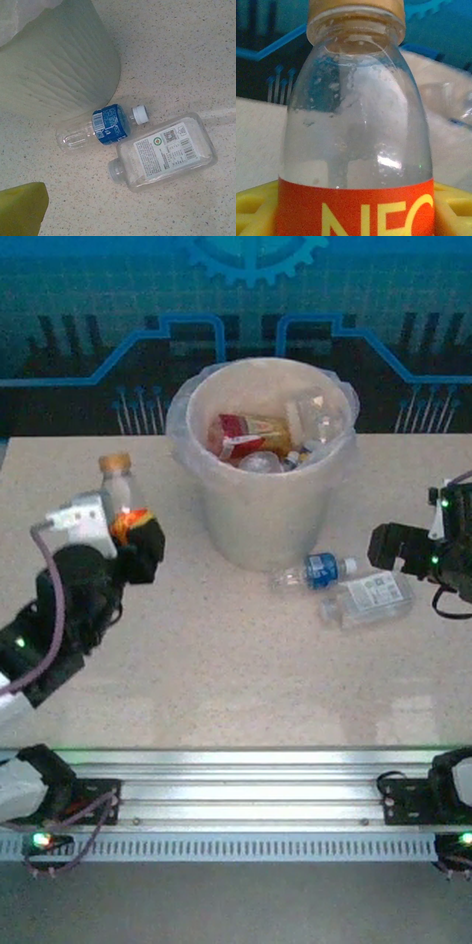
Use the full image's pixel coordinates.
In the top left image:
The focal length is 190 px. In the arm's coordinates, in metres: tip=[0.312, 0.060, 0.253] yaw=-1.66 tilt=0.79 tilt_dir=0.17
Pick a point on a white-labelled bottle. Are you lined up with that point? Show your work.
White-labelled bottle: pixel (165, 150)
Spot straight below the gripper: (177, 182)
Offset right in the picture ≈ -0.012 m
Offset up in the picture ≈ 0.047 m
Picture right, in the arm's axes = (cos(yaw), sin(yaw)) = (cos(-1.66), sin(-1.66)) = (-0.089, -0.996)
Picture up, in the arm's axes = (-sin(yaw), cos(yaw)) = (0.996, -0.089)
Move = offset right × picture right + offset up × picture up = -0.012 × (-0.089, -0.996) + 0.047 × (0.996, -0.089) = (0.048, 0.008) m
Goal = tip + move = (0.312, 0.060) + (0.048, 0.008) = (0.360, 0.068) m
Length of the move = √(0.048² + 0.008²) = 0.049 m
Lined up (within 0.02 m)? 0.049 ≥ 0.02, so no
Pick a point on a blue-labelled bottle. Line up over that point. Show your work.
Blue-labelled bottle: pixel (96, 129)
Spot straight below the gripper: (177, 182)
Offset right in the picture ≈ -0.120 m
Offset up in the picture ≈ 0.084 m
Picture right, in the arm's axes = (cos(yaw), sin(yaw)) = (cos(-1.66), sin(-1.66)) = (-0.089, -0.996)
Picture up, in the arm's axes = (-sin(yaw), cos(yaw)) = (0.996, -0.089)
Move = offset right × picture right + offset up × picture up = -0.120 × (-0.089, -0.996) + 0.084 × (0.996, -0.089) = (0.094, 0.112) m
Goal = tip + move = (0.312, 0.060) + (0.094, 0.112) = (0.406, 0.172) m
Length of the move = √(0.094² + 0.112²) = 0.146 m
Lined up already (within 0.02 m)? 0.146 ≥ 0.02, so no
